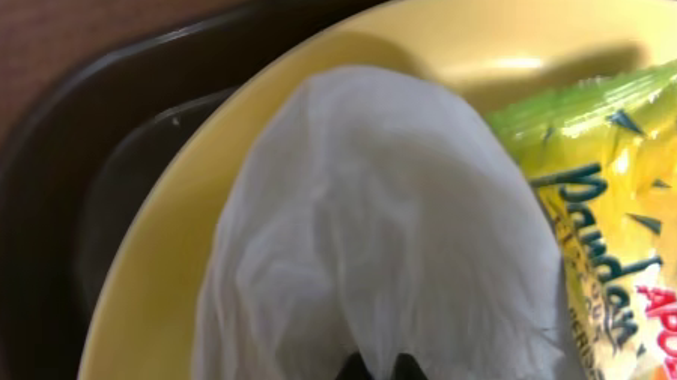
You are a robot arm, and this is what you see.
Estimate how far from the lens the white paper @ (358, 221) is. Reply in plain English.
Looking through the camera, the white paper @ (358, 221) is about 96 mm away.
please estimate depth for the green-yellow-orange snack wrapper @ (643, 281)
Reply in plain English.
The estimated depth of the green-yellow-orange snack wrapper @ (643, 281) from the camera is 101 mm.
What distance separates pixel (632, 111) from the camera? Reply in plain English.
The range from the camera to pixel (632, 111) is 101 mm.
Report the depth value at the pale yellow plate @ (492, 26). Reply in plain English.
The depth of the pale yellow plate @ (492, 26) is 107 mm.
